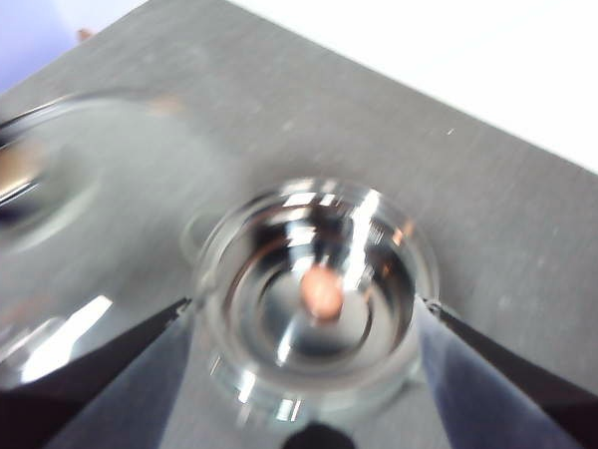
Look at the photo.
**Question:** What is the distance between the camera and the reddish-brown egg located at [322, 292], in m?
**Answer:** 0.503 m

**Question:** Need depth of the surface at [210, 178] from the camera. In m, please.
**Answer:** 0.667 m

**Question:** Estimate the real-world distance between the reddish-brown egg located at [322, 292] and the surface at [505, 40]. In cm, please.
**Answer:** 41.9 cm

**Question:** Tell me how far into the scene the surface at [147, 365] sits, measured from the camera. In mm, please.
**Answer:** 97 mm

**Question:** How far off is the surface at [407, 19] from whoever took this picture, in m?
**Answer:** 0.672 m

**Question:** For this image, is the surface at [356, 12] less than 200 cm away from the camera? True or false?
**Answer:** true

